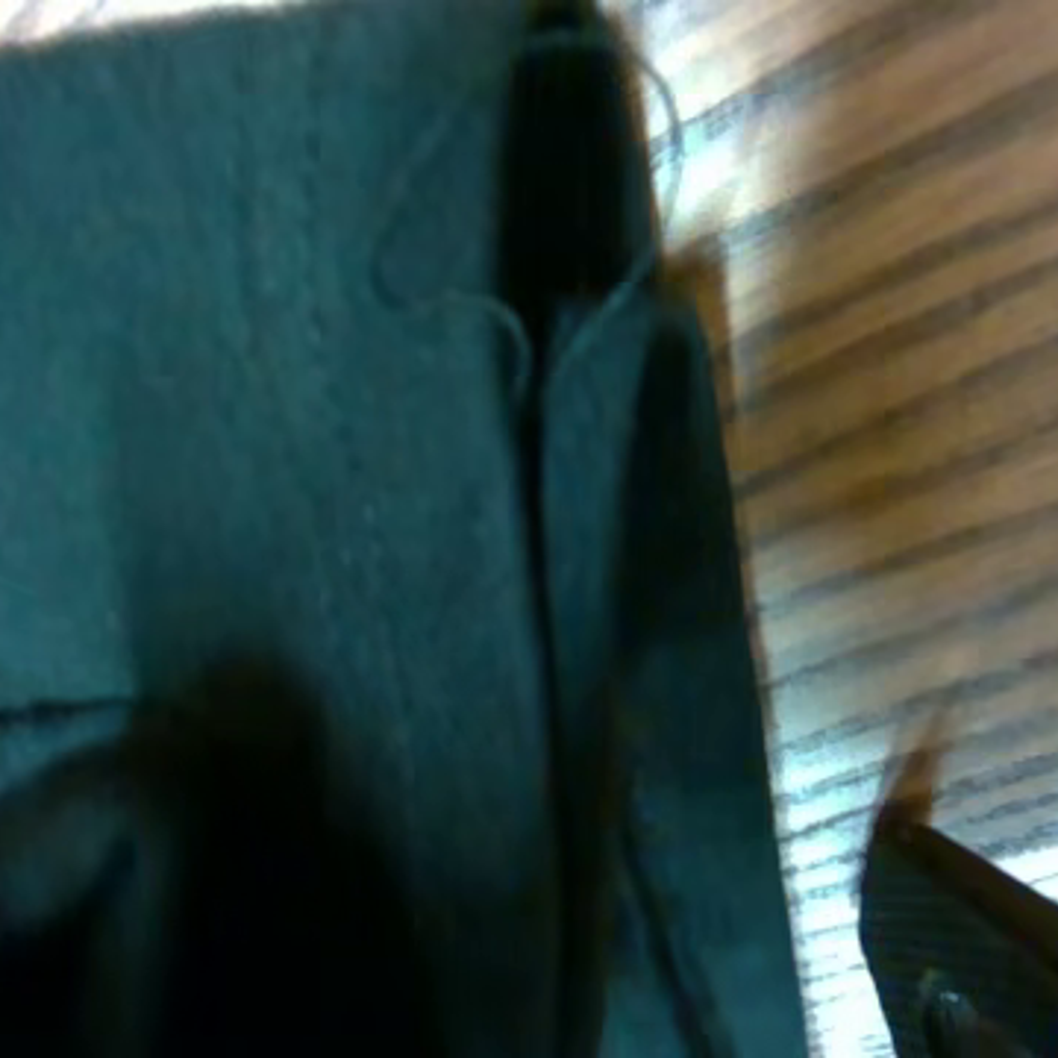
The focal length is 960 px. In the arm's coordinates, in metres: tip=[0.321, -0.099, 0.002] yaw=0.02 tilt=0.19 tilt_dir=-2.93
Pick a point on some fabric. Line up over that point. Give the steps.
Fabric: pixel (33, 442)
Where the gripper would land: (497, 874)
Gap right in the picture ≈ -0.041 m
Gap up in the picture ≈ 0.042 m
Picture right, in the arm's axes = (cos(yaw), sin(yaw)) = (cos(0.02), sin(0.02)) = (1.000, 0.020)
Picture up, in the arm's axes = (-sin(yaw), cos(yaw)) = (-0.020, 1.000)
Move = gap right × picture right + gap up × picture up = -0.041 × (1.000, 0.020) + 0.042 × (-0.020, 1.000) = (-0.042, 0.041) m
New position = tip + move = (0.321, -0.099) + (-0.042, 0.041) = (0.279, -0.058) m
Distance to move = √((-0.042)² + 0.041²) = 0.059 m
Already lined up (within 0.02 m)? 0.059 ≥ 0.02, so no
